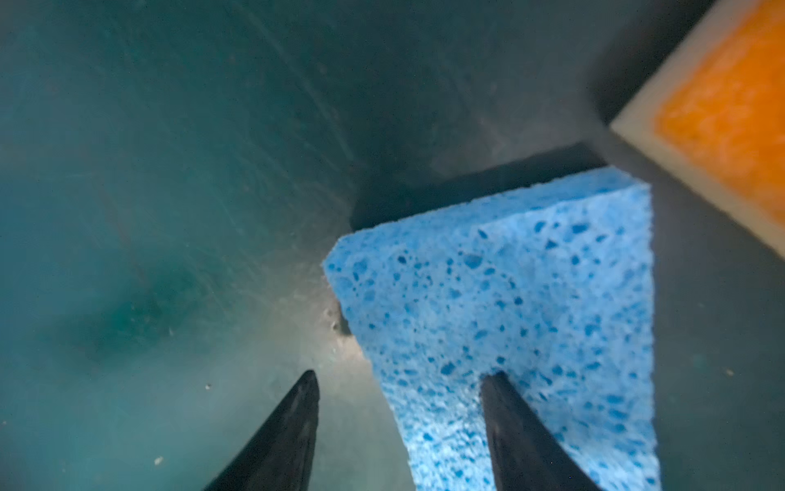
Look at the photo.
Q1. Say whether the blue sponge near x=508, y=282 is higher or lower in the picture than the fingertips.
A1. higher

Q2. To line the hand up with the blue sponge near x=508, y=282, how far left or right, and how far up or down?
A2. right by 2.9 centimeters, up by 4.6 centimeters

